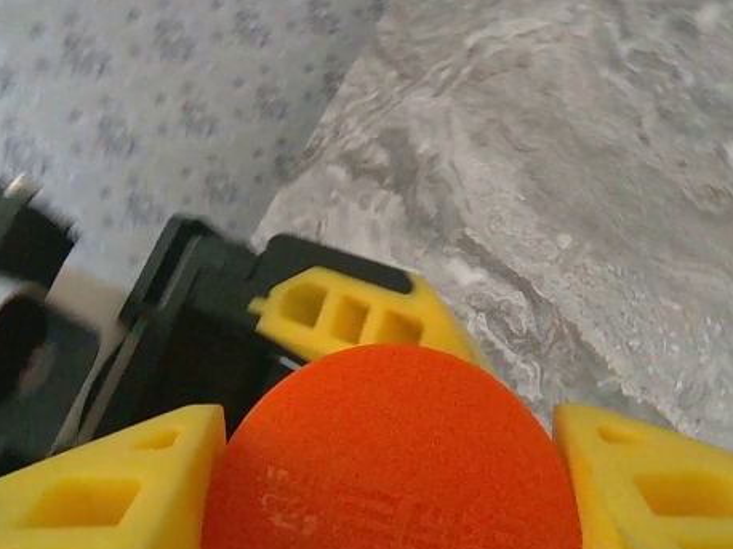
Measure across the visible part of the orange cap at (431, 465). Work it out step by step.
True size ≈ 4.5 cm
Edge pixels: (218, 465), (564, 465)
Size in pixels = 564 - 218 = 346 px
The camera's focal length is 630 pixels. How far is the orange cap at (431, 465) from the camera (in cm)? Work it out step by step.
Depth = focal length * true size / size in pixels = 630 * 4.5 / 346 = 8.2 cm
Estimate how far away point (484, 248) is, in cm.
45.4
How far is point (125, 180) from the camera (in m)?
0.670
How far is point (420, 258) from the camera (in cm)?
49.7
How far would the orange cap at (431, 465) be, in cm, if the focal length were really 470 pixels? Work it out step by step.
Depth = focal length * true size / size in pixels = 470 * 4.5 / 346 = 6.1 cm
